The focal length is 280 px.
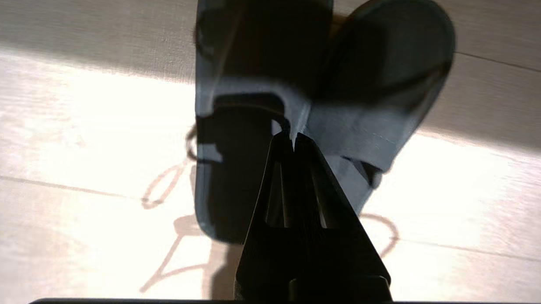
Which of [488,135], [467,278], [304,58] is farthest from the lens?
[467,278]

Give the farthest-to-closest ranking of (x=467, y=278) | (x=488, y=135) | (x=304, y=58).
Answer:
(x=467, y=278) > (x=488, y=135) > (x=304, y=58)

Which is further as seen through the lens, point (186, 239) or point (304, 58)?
point (186, 239)

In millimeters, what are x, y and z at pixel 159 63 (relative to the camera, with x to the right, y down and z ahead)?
(-95, -76, 241)

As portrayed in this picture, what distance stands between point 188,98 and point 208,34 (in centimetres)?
5.8

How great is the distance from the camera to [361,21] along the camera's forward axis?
0.759ft

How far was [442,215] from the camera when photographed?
0.973 feet

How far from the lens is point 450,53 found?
24.7 cm

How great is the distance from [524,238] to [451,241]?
8.5 cm

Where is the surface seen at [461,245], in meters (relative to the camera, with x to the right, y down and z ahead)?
(0.211, 0.104, 0.309)

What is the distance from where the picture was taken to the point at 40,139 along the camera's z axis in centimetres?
25.2

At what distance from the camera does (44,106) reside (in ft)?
0.803

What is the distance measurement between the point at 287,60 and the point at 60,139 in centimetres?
21.6

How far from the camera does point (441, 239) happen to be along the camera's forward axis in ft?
1.000

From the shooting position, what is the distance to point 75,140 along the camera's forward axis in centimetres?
25.5

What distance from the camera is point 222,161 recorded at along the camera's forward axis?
0.256 meters

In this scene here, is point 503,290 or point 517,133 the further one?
point 503,290

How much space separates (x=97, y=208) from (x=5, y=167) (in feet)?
0.286

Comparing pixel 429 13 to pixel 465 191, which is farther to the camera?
pixel 465 191

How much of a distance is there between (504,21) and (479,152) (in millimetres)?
121

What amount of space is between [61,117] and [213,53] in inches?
5.83

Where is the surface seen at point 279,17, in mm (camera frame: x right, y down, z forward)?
(7, -109, 227)

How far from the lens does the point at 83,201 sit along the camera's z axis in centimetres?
27.1
